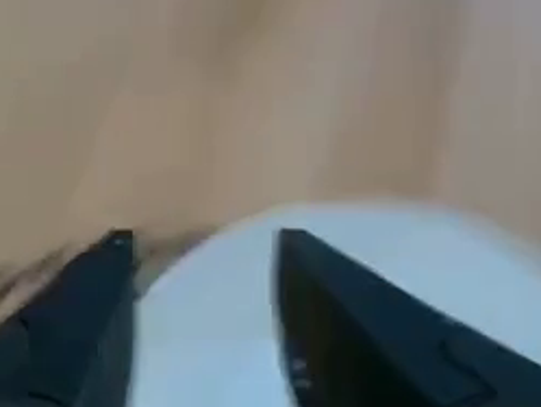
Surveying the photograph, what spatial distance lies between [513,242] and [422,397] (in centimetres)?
24.7

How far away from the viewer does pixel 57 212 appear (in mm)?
284

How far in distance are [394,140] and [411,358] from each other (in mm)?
248

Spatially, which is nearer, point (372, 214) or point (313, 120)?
point (372, 214)

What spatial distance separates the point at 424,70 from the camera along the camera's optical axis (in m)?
0.328

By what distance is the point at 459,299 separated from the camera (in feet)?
0.893

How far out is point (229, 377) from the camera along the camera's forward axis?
0.260m

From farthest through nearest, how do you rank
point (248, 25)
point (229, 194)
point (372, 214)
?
point (248, 25)
point (229, 194)
point (372, 214)

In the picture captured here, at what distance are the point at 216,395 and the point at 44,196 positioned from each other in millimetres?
106

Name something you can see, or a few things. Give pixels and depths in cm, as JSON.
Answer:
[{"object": "white plate", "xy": [459, 270], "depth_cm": 27.2}]

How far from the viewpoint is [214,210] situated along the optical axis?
293mm

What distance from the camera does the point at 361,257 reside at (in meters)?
0.270

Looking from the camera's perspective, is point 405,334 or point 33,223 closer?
point 405,334

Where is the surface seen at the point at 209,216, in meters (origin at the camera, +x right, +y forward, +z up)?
(-0.026, 0.292, -0.005)

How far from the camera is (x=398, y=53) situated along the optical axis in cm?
33.0

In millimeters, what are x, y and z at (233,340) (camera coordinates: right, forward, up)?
(-14, 263, -50)

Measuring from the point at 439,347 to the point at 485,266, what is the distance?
0.205m

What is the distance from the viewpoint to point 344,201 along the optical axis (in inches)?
11.85
